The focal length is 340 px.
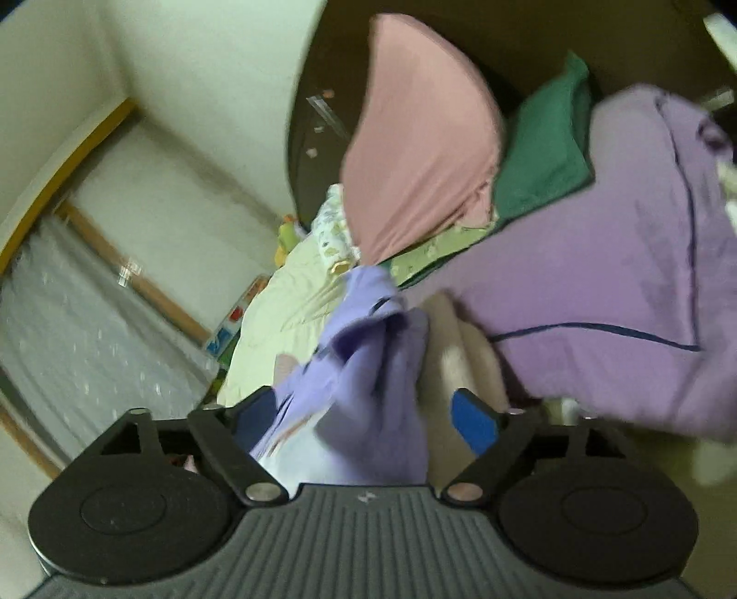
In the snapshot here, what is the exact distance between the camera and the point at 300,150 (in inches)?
38.28

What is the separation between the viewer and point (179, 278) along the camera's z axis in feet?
5.601

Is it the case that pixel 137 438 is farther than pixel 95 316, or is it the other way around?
pixel 95 316

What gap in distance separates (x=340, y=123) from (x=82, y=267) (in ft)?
5.611

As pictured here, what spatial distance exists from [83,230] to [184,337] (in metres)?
0.985

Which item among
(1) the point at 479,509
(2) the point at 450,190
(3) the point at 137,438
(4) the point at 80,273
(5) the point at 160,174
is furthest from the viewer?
(5) the point at 160,174

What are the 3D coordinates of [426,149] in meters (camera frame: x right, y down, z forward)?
(0.073, -0.189, 0.365)

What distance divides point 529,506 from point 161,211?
214.2 centimetres

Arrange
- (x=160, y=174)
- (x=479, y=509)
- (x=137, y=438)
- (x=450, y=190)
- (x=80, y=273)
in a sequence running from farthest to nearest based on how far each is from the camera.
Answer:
(x=160, y=174) → (x=80, y=273) → (x=450, y=190) → (x=137, y=438) → (x=479, y=509)

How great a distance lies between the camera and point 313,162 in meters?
0.961

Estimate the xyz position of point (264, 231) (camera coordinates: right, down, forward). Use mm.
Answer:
(-570, -456, 1868)

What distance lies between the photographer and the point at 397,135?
42.3 cm

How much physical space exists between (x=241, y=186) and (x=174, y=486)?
1.989 meters

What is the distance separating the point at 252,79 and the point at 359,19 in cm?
60.8

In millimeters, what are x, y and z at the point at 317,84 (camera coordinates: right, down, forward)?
(-110, -534, 674)

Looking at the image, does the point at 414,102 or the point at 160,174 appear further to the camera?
the point at 160,174

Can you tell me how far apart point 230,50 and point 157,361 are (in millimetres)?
1458

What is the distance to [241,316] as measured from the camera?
69.08 inches

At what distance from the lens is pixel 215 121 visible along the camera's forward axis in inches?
49.27

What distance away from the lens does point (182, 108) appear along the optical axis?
1298 millimetres

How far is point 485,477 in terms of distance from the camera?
2.39 inches

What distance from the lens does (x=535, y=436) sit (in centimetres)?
7.6
